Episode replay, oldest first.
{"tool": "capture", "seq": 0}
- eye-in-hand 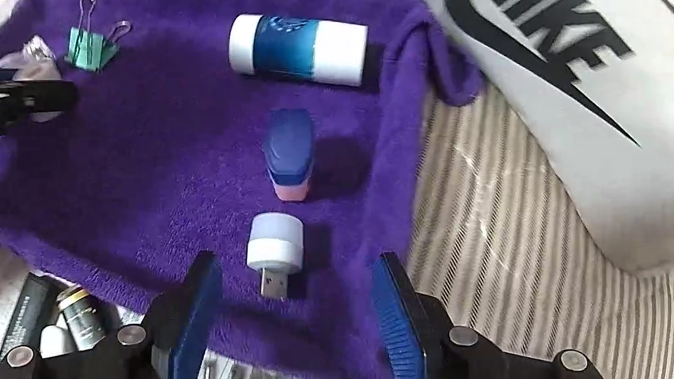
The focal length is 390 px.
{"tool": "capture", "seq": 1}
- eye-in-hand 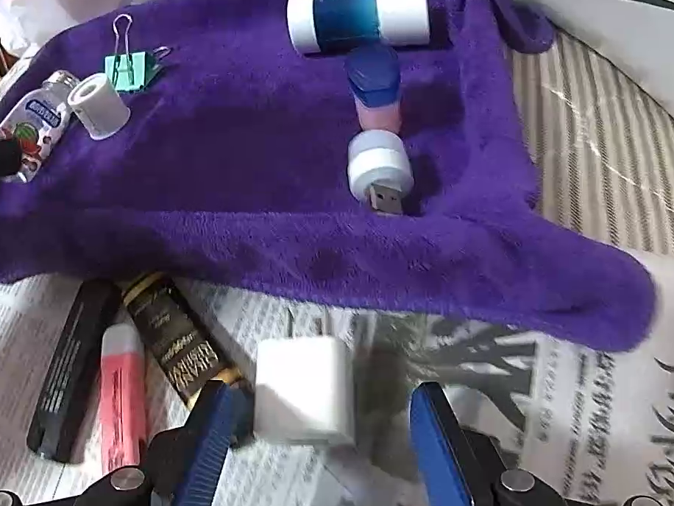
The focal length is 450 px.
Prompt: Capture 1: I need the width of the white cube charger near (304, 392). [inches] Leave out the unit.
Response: 1.0

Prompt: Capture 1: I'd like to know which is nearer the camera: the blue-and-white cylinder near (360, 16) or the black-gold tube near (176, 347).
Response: black-gold tube

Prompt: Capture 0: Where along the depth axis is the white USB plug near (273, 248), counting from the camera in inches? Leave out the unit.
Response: 5.9

